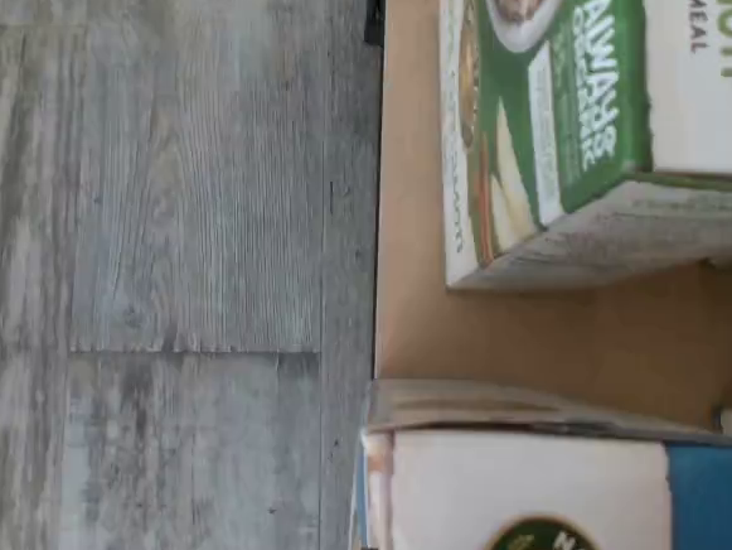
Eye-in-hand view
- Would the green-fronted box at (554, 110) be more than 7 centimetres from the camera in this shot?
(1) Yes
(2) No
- 1
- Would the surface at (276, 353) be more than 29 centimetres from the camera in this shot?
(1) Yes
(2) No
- 1
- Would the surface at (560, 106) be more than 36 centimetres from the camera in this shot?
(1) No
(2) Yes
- 1
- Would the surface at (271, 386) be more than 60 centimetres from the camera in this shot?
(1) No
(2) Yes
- 1
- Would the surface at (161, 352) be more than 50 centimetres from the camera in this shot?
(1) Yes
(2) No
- 2
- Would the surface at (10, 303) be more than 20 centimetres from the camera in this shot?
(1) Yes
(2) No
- 1
